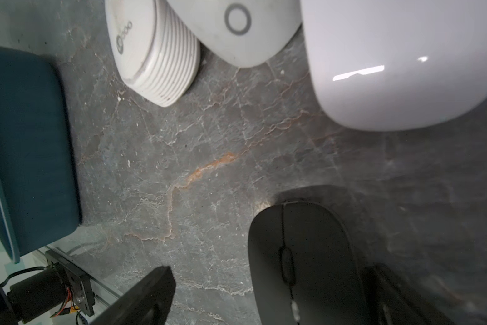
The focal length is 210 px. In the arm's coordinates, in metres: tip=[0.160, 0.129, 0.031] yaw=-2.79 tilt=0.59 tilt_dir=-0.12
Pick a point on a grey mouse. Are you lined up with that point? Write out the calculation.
Grey mouse: pixel (231, 17)
Going straight down, the gripper lands at: (278, 274)
Gap right in the image ≈ -0.024 m
Gap up in the image ≈ 0.107 m
Image right, in the arm's axes = (cos(yaw), sin(yaw)) = (cos(-2.79), sin(-2.79)) = (-0.939, -0.344)
Image up, in the arm's axes = (-sin(yaw), cos(yaw)) = (0.344, -0.939)
Move = gap right * image right + gap up * image up = -0.024 * (-0.939, -0.344) + 0.107 * (0.344, -0.939) = (0.059, -0.092) m
New position = tip + move = (0.160, 0.129) + (0.059, -0.092) = (0.219, 0.037) m
Distance to move = sqrt(0.059^2 + (-0.092)^2) = 0.109 m
Lined up (within 0.02 m)? 0.109 >= 0.02, so no
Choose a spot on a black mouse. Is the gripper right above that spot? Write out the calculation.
Black mouse: pixel (299, 238)
Going straight down, the gripper lands at: (278, 274)
Gap right in the image ≈ 0.008 m
Gap up in the image ≈ 0.019 m
Image right, in the arm's axes = (cos(yaw), sin(yaw)) = (cos(-2.79), sin(-2.79)) = (-0.939, -0.344)
Image up, in the arm's axes = (-sin(yaw), cos(yaw)) = (0.344, -0.939)
Move = gap right * image right + gap up * image up = 0.008 * (-0.939, -0.344) + 0.019 * (0.344, -0.939) = (-0.001, -0.021) m
New position = tip + move = (0.160, 0.129) + (-0.001, -0.021) = (0.159, 0.108) m
Distance to move = sqrt((-0.001)^2 + (-0.021)^2) = 0.021 m
Lined up (within 0.02 m)? 0.021 >= 0.02, so no
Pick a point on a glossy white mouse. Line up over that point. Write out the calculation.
Glossy white mouse: pixel (406, 53)
Going straight down, the gripper lands at: (278, 274)
Gap right in the image ≈ 0.042 m
Gap up in the image ≈ 0.087 m
Image right, in the arm's axes = (cos(yaw), sin(yaw)) = (cos(-2.79), sin(-2.79)) = (-0.939, -0.344)
Image up, in the arm's axes = (-sin(yaw), cos(yaw)) = (0.344, -0.939)
Move = gap right * image right + gap up * image up = 0.042 * (-0.939, -0.344) + 0.087 * (0.344, -0.939) = (-0.010, -0.096) m
New position = tip + move = (0.160, 0.129) + (-0.010, -0.096) = (0.150, 0.033) m
Distance to move = sqrt((-0.010)^2 + (-0.096)^2) = 0.097 m
Already lined up (within 0.02 m)? 0.097 >= 0.02, so no
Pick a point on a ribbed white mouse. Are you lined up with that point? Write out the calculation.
Ribbed white mouse: pixel (150, 46)
Going straight down, the gripper lands at: (278, 274)
Gap right in the image ≈ -0.077 m
Gap up in the image ≈ 0.103 m
Image right, in the arm's axes = (cos(yaw), sin(yaw)) = (cos(-2.79), sin(-2.79)) = (-0.939, -0.344)
Image up, in the arm's axes = (-sin(yaw), cos(yaw)) = (0.344, -0.939)
Move = gap right * image right + gap up * image up = -0.077 * (-0.939, -0.344) + 0.103 * (0.344, -0.939) = (0.108, -0.070) m
New position = tip + move = (0.160, 0.129) + (0.108, -0.070) = (0.268, 0.059) m
Distance to move = sqrt(0.108^2 + (-0.070)^2) = 0.129 m
Lined up (within 0.02 m)? 0.129 >= 0.02, so no
